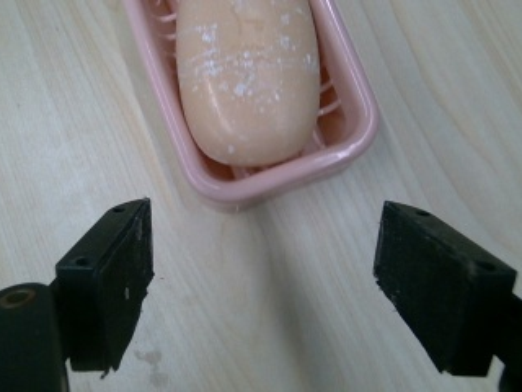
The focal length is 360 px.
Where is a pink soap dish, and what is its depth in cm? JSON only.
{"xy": [229, 185], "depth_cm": 14.3}
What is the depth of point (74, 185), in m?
0.18
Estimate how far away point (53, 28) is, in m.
0.19
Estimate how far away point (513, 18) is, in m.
0.18
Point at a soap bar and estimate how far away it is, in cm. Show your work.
Location: (248, 48)
Edges: (180, 83), (318, 83)
Span in the image = 318 - 180 = 138 px
Physical span ≈ 5.5 cm
Distance = focal length × physical span / span in the image = 360 × 5.5 / 138 = 14.3 cm
